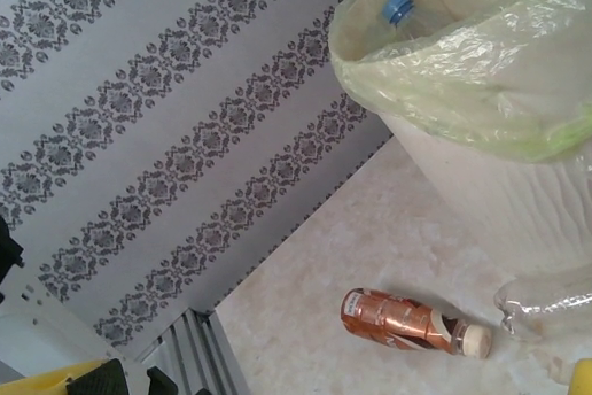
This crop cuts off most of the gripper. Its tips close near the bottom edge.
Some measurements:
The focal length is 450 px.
<question>What forward distance along the gripper's pointing direction separates the fingertips from the pale yellow bag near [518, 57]? Report lengths in inches. No need to be exact.</question>
<answer>8 in</answer>
<question>What lateral offset do the fingertips have to make up to be aligned with the blue-capped bottle? Report lengths in inches. No need to be exact.</question>
<answer>right: 2 in</answer>
<question>Does the pale yellow bag appear on the right-hand side relative to the gripper? Return a boolean.</question>
<answer>true</answer>
<question>Along the approach direction, how far is the blue-capped bottle past the fingertips? Report lengths in inches. No need to be exact.</question>
<answer>17 in</answer>
<question>Work out whether, in its camera frame, the gripper shifts up or down to point straight at the blue-capped bottle.</question>
<answer>up</answer>
